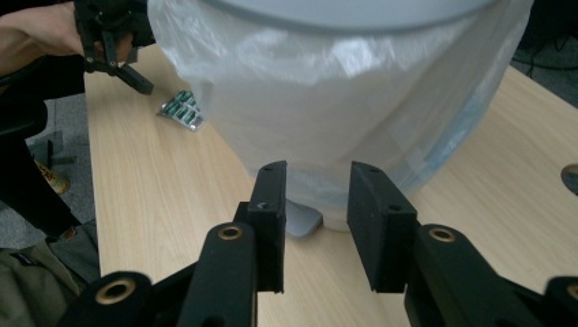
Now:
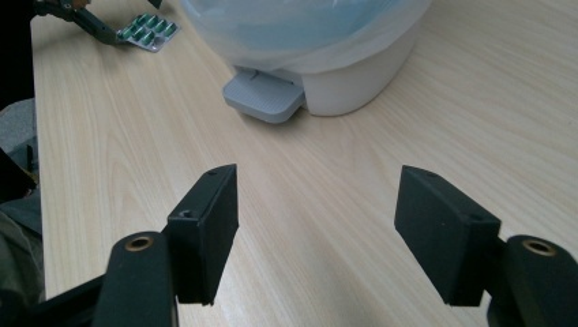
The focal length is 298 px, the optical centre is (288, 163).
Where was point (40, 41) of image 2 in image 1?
[93, 101]
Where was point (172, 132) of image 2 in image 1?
[209, 223]
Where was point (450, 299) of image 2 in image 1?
on the gripper
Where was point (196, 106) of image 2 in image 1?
[230, 199]
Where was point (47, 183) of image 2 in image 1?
[105, 256]
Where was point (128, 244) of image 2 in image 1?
on the gripper
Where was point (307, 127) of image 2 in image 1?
[322, 238]
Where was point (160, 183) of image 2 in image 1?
hidden
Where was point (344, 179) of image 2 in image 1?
[346, 295]
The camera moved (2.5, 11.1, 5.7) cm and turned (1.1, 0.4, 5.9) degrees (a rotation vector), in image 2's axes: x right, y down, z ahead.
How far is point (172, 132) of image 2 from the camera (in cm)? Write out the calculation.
Same point in image 1: (209, 223)
Lens distortion: small
With the camera's turn undone = (209, 223) rotated by (-1.1, -0.4, -5.9) degrees = (213, 237)
Shift in y = 237 - 132 = 105 px
Pixels from centre = 237 - 163 = 74 px
Depth = (focal length * move down - pixels from centre * move ahead) / shift = (298 * 11.1 - 74 * 5.7) / 105 = (3307.8 - 421.8) / 105 = 2886 / 105 = 27.5 cm
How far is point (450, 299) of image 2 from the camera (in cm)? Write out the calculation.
Same point in image 1: it moves with the camera, so can't triangulate
Depth by eye ~ 7.4 cm
